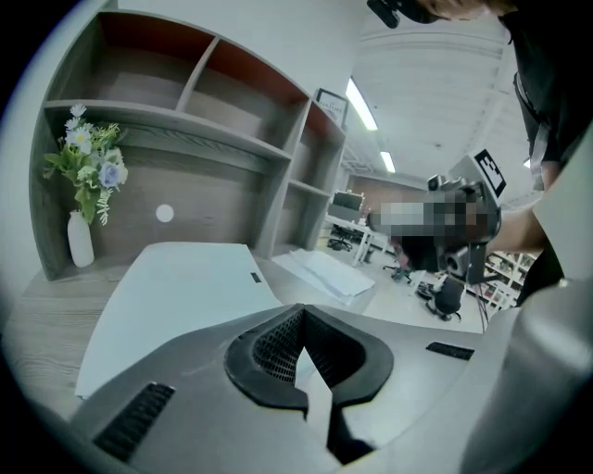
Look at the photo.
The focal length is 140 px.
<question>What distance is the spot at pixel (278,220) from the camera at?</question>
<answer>0.44 m</answer>
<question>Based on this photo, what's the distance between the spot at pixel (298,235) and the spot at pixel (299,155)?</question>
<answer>0.38 m</answer>
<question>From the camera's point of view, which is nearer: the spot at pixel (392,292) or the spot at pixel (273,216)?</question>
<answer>the spot at pixel (273,216)</answer>
